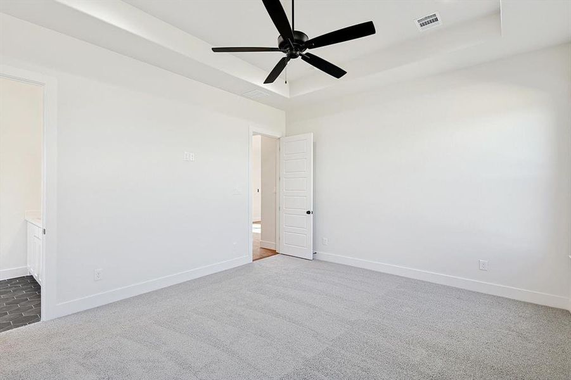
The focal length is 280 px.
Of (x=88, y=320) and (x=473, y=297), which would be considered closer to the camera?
(x=88, y=320)

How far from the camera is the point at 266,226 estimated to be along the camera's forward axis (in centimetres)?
630

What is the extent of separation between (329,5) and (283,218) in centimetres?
374

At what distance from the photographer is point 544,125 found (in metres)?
3.23

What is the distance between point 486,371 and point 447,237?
2099 millimetres

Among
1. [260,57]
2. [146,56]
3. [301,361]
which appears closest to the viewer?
[301,361]

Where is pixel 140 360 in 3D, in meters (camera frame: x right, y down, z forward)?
(-1.11, 1.30, 2.17)

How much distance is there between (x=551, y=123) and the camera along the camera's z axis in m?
3.20

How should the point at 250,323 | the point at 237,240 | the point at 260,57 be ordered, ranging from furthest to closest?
the point at 237,240
the point at 260,57
the point at 250,323

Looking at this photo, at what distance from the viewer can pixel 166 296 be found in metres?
3.47

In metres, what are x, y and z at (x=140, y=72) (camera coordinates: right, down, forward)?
(-1.81, -1.46, 3.54)

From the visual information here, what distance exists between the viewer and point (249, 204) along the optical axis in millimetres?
5051

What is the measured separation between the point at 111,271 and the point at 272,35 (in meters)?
3.38

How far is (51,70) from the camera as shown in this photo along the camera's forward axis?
284 cm

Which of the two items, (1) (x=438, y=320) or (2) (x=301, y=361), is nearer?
(2) (x=301, y=361)

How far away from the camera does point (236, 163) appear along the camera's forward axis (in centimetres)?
481

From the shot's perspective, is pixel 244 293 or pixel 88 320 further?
pixel 244 293

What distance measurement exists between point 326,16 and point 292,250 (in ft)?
12.8

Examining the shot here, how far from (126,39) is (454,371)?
166 inches

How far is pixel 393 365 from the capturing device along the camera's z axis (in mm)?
2111

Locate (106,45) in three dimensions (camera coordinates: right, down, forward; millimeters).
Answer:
(-1975, -1593, 3139)

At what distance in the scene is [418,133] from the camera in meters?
4.16

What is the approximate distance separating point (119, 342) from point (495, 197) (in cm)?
435
